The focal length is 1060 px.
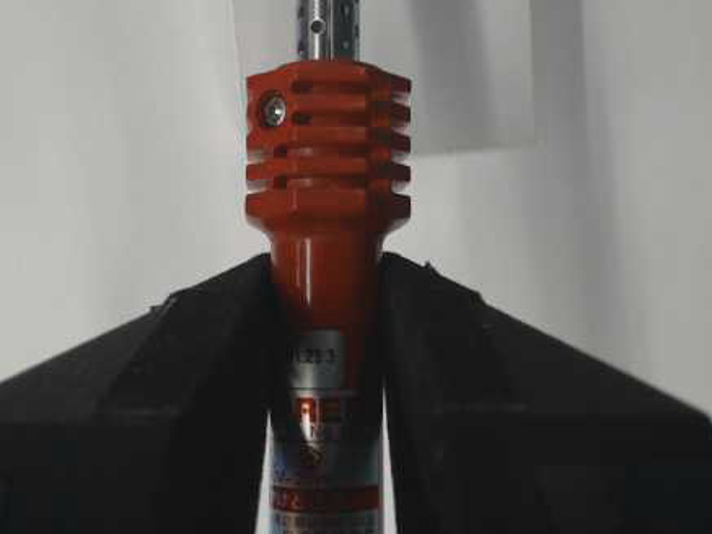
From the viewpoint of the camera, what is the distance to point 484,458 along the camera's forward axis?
8.1cm

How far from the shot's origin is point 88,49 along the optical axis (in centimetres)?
22.0

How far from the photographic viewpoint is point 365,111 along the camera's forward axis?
0.483ft

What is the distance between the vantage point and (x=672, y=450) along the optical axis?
8.2cm

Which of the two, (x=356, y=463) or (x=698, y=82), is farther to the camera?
(x=698, y=82)

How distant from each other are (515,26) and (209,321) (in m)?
0.113

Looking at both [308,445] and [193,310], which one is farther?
[308,445]

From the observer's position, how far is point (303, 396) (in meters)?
0.147

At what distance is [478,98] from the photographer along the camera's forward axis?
20.2 cm

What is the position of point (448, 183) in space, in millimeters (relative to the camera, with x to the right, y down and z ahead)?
(20, -18, 230)

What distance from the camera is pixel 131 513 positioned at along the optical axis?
0.073 m

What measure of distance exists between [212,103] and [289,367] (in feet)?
0.302

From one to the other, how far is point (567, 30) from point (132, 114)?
0.094 m

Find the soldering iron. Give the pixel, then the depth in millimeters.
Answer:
[326,313], 147 millimeters

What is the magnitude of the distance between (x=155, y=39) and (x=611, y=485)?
6.60 inches

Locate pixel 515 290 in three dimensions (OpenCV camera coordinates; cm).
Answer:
(3.5, 0.5, 23.6)

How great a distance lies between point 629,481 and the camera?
7.8 cm

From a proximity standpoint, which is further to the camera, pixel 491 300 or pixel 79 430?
pixel 491 300
